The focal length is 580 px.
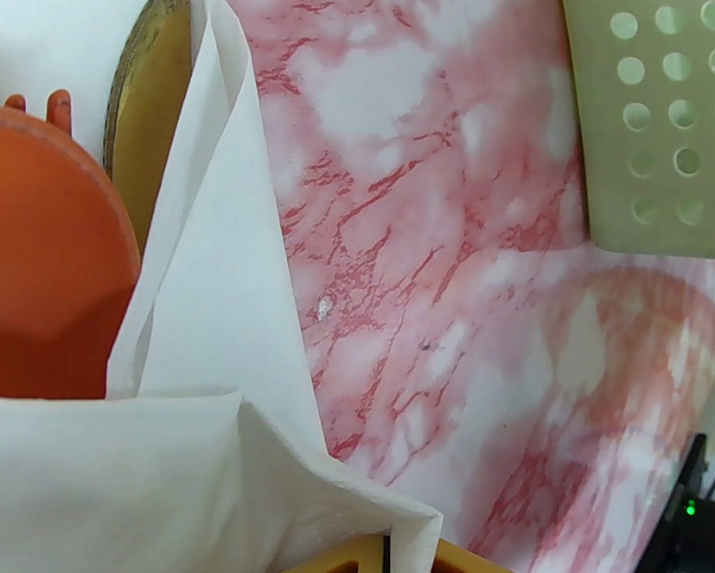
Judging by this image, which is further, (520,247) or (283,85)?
(520,247)

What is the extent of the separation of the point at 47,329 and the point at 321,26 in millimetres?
70

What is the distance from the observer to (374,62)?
4.29 inches

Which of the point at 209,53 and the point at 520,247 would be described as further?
the point at 520,247

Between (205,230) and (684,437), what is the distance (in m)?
0.416

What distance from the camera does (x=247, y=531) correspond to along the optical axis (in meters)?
0.080

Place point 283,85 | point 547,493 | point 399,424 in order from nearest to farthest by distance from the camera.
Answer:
point 283,85, point 399,424, point 547,493

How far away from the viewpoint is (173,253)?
7.5 cm

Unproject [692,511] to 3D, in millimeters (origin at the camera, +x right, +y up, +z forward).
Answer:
(242, -168, 350)

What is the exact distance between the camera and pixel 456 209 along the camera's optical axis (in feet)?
0.432

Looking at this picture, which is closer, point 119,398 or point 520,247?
point 119,398

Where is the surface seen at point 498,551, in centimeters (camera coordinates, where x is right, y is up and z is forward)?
(4.2, -8.1, 16.0)

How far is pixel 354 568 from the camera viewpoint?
0.259 feet

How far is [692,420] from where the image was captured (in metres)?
0.399

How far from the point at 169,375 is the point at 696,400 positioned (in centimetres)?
44.7

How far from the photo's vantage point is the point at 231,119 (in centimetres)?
8.1

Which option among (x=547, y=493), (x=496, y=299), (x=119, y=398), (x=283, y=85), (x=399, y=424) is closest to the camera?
(x=119, y=398)

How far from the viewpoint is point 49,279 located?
6.2 centimetres

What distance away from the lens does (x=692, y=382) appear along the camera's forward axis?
0.378 m

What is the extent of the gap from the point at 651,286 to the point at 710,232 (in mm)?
116

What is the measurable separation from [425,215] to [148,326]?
0.225 ft

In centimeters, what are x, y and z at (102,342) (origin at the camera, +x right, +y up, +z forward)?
(-3.2, -0.7, 6.8)

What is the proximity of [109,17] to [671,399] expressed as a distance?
359mm
